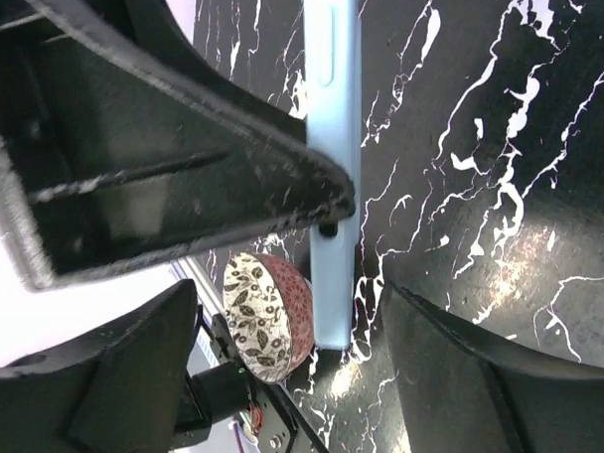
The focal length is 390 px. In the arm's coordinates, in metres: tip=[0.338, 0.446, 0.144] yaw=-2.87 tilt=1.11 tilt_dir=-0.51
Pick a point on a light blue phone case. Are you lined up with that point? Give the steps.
Light blue phone case: pixel (332, 23)
Where the gripper would land, going straight down: (476, 245)
Offset right in the image ≈ 0.045 m (as if seen from straight overhead; perspective puts the point's pixel left of the landing spot)
Offset up in the image ≈ 0.079 m
Image right, in the arm's axes = (cos(yaw), sin(yaw)) = (cos(-2.87), sin(-2.87)) = (-0.963, -0.268)
Image up, in the arm's axes = (-sin(yaw), cos(yaw)) = (0.268, -0.963)
Move = offset right × image right + offset up × image up = 0.045 × (-0.963, -0.268) + 0.079 × (0.268, -0.963) = (-0.022, -0.088) m
Target = tip + move = (0.338, 0.446) + (-0.022, -0.088) = (0.316, 0.358) m
Length of the move = √((-0.022)² + (-0.088)²) = 0.091 m
Lined up (within 0.02 m)? 0.091 ≥ 0.02, so no
